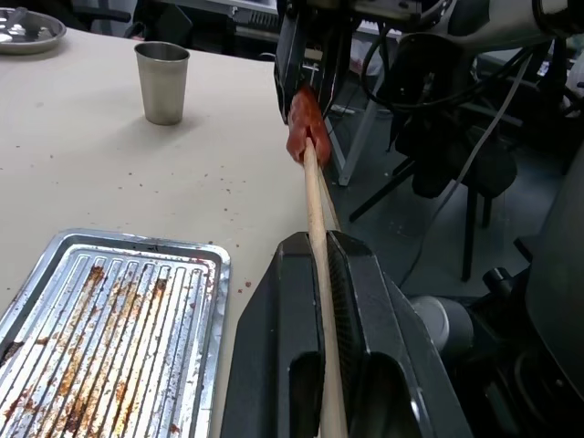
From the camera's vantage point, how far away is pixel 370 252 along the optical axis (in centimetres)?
7.9

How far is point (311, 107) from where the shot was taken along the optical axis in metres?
0.17

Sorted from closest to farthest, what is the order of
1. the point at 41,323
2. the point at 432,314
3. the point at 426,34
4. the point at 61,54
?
1. the point at 41,323
2. the point at 426,34
3. the point at 432,314
4. the point at 61,54

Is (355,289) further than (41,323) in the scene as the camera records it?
No

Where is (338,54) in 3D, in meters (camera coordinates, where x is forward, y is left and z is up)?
(0.207, -0.029, 0.098)

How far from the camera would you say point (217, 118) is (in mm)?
499

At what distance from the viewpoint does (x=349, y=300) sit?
67mm

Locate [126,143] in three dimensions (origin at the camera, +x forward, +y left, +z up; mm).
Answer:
(411, 188, 91)

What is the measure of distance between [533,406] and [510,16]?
348mm

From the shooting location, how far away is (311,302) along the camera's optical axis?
0.217ft

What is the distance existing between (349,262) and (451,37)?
0.36 meters

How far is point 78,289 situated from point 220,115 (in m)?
0.32

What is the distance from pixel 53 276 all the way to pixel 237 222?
0.507 ft

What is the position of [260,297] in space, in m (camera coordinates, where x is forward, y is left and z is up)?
(0.072, 0.006, -0.015)

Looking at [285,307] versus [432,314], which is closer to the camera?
[285,307]

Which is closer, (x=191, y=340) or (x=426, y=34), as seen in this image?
(x=191, y=340)

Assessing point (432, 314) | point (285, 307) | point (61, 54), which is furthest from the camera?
point (61, 54)

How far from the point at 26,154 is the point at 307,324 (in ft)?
1.35

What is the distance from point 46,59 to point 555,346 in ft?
2.37

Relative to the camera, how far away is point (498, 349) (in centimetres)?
38.3

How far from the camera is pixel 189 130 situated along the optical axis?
460 millimetres

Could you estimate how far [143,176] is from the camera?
371mm

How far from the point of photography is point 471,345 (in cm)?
42.8
